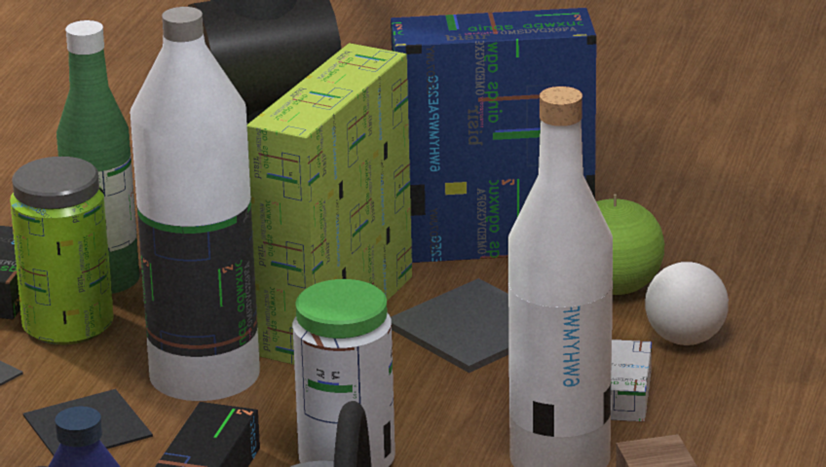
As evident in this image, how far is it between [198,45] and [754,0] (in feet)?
3.080

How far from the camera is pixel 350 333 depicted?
2121 millimetres

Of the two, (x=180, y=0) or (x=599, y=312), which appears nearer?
(x=599, y=312)

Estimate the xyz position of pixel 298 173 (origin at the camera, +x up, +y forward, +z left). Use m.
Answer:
(0.046, 2.254, 0.088)

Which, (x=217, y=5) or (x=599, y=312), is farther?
(x=217, y=5)

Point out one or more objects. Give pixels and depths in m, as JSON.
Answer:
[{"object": "ball", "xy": [687, 304], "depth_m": 2.314}, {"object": "bottle", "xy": [195, 220], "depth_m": 2.220}]

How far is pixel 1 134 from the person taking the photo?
2730mm

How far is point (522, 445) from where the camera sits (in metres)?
2.178

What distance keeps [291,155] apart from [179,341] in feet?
0.559

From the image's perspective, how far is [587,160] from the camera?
2456 millimetres

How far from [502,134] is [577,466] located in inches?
14.65

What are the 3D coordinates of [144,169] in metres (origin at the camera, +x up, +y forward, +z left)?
(0.048, 2.216, 0.204)

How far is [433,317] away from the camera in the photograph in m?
2.390

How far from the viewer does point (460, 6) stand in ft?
9.760

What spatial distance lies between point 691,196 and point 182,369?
0.543 metres

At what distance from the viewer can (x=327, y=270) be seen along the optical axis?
2.315 meters

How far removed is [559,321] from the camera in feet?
6.933

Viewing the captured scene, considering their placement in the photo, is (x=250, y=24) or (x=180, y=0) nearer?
(x=250, y=24)
